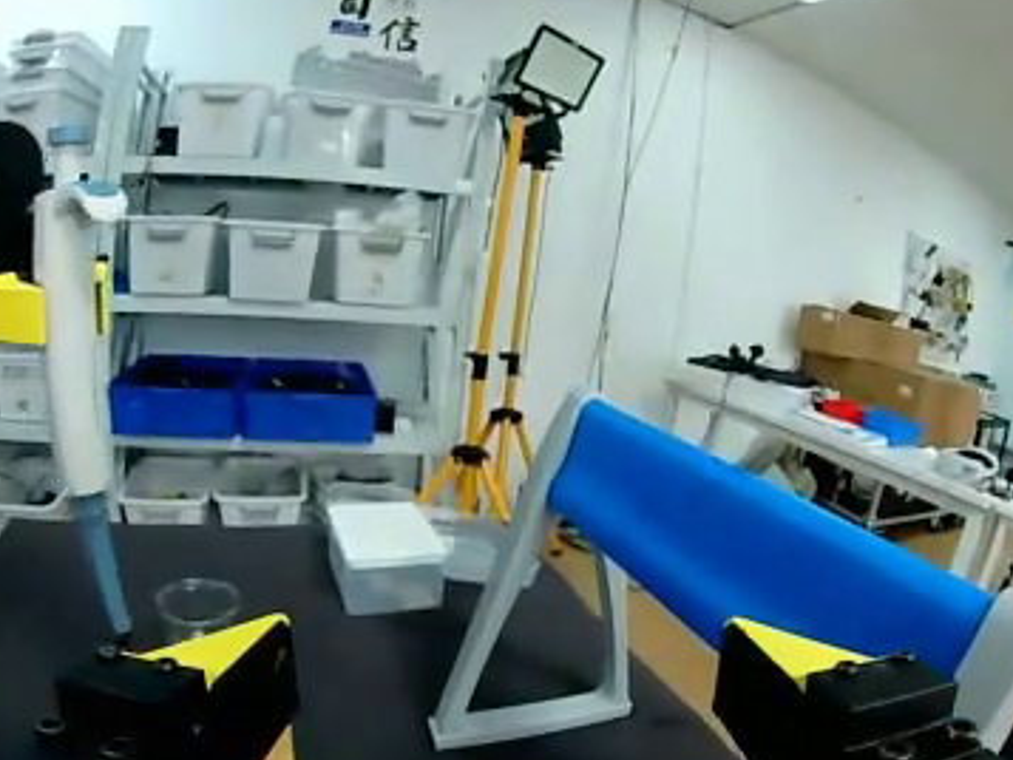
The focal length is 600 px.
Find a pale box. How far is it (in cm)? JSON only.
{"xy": [390, 551], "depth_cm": 56.8}
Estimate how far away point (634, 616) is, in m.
2.020
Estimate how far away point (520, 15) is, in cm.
217.9
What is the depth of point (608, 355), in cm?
274.3
